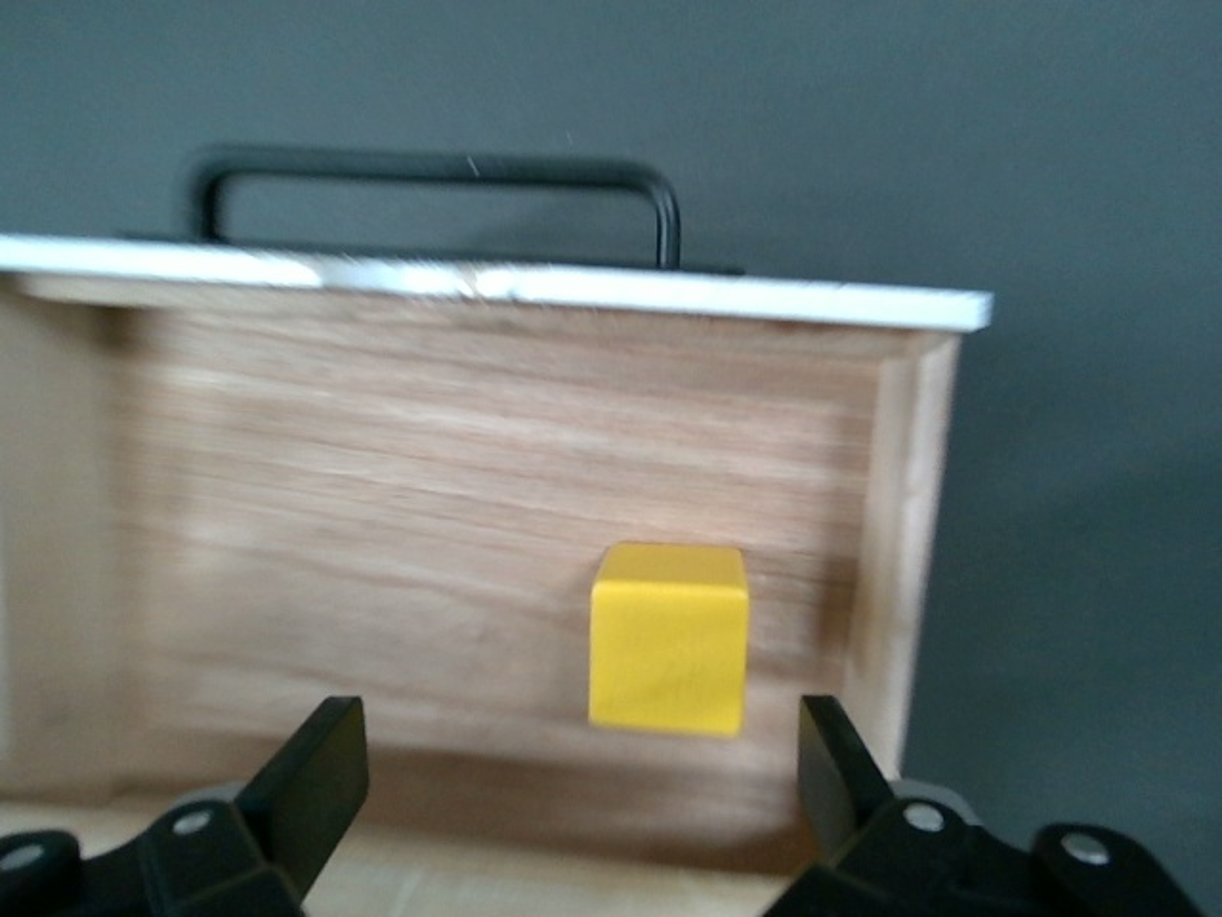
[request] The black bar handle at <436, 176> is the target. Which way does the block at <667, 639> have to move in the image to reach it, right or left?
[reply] left
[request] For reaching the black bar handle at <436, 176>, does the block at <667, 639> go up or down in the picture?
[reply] up
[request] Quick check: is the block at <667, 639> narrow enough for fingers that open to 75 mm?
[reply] yep
